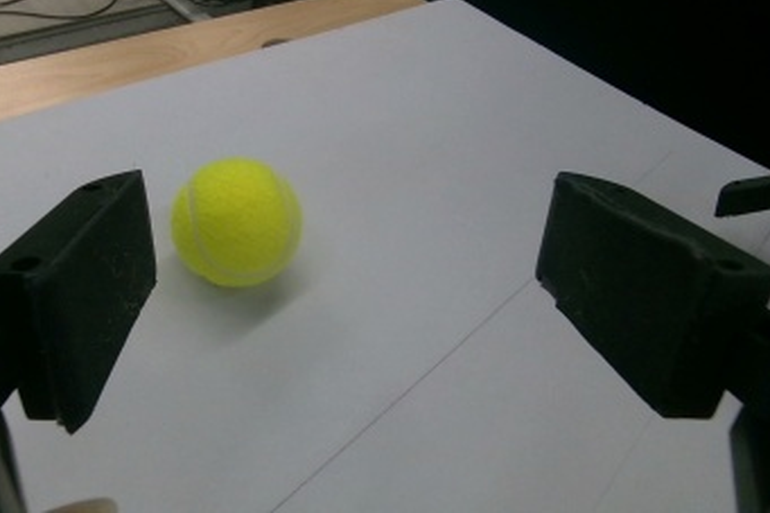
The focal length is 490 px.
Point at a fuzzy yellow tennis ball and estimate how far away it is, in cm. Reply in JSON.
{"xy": [238, 222], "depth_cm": 22.6}
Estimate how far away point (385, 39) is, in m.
0.49
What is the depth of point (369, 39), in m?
0.49
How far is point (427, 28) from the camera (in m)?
0.52
